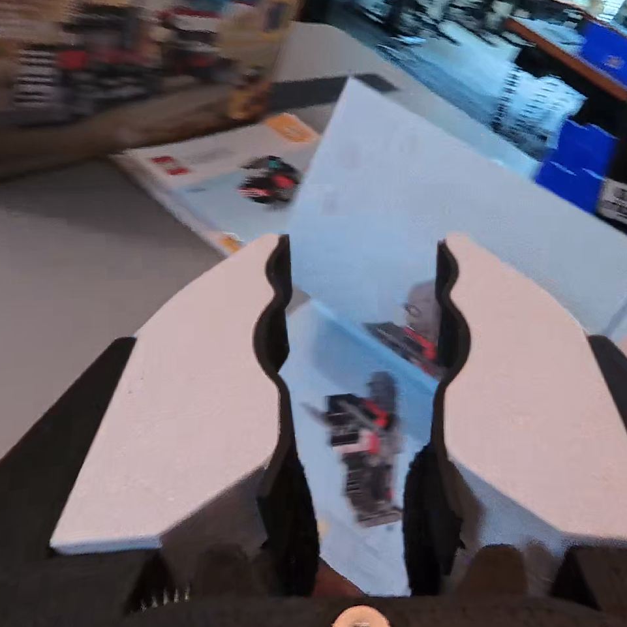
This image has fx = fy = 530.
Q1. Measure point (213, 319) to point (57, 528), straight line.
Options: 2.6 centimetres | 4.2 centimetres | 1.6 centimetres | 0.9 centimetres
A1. 4.2 centimetres

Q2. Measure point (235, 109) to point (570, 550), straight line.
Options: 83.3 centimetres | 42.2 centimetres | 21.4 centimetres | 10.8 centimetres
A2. 42.2 centimetres

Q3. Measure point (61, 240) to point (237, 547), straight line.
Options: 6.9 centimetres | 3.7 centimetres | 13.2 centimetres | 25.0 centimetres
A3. 25.0 centimetres

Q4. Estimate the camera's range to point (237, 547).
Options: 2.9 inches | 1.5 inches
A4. 2.9 inches

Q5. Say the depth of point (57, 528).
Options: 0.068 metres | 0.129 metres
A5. 0.068 metres

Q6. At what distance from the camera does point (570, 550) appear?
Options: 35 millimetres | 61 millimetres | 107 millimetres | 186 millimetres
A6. 61 millimetres

